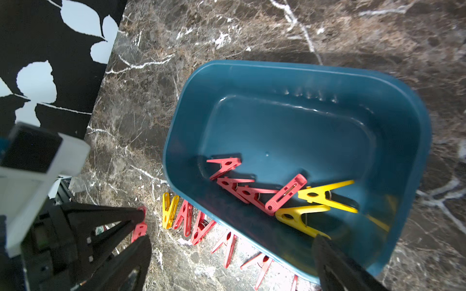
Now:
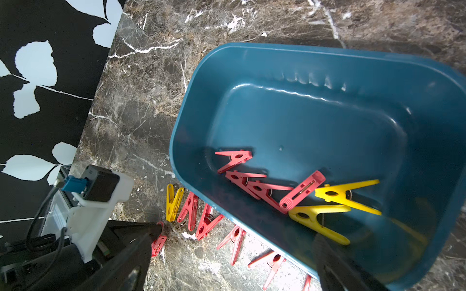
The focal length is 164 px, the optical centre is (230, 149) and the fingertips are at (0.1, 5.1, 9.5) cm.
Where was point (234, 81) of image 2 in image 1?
[222, 94]
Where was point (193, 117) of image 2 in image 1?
[184, 128]
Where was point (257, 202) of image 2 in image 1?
[246, 206]
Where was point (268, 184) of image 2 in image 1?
[256, 188]
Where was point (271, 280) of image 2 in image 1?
[262, 280]
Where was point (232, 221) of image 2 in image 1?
[223, 225]
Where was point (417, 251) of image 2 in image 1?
[385, 243]
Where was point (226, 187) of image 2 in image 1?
[218, 193]
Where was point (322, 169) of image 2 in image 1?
[303, 172]
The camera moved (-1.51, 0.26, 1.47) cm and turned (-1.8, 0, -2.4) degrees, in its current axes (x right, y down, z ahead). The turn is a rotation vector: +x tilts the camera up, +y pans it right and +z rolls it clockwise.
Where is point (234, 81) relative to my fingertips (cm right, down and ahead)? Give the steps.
In image 1: (222, 94)
Lens distortion: small
With the camera's turn undone = (222, 94) rotated by (1.8, 0, 2.4) degrees = (224, 88)
Shift in x = 224 - 234 = -10 px
Pixels from centre = 224 - 230 = -6 px
Depth = (focal length * move right - pixels from centre * move ahead) / shift = (164 * (-1.51) - (-6) * 1.47) / (-10) = (-247.64 - (-8.82)) / (-10) = -238.82 / (-10) = 23.9 cm
Right of the camera ~ 0.6 cm
Down from the camera ~ -9.2 cm
From the fingertips = (right, down, depth) - fingertips = (0.6, -9.2, 23.9) - (0.1, 5.1, 9.5) = (0.5, -14.3, 14.4) cm
Would closing now pinch that exact spot? no
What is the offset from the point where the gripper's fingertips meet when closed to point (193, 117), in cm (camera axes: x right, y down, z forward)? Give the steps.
In image 1: (184, 128)
Lens distortion: small
With the camera's turn undone = (184, 128) rotated by (1.8, 0, 2.4) degrees = (185, 121)
Shift in x = 185 - 193 = -8 px, too small to triangulate
Estimated depth ~ 22.1 cm
Right of the camera ~ -5.0 cm
Down from the camera ~ -4.0 cm
From the fingertips = (right, down, depth) - fingertips = (-5.0, -4.0, 22.1) - (0.1, 5.1, 9.5) = (-5.1, -9.1, 12.6) cm
Would closing now pinch that exact spot? no
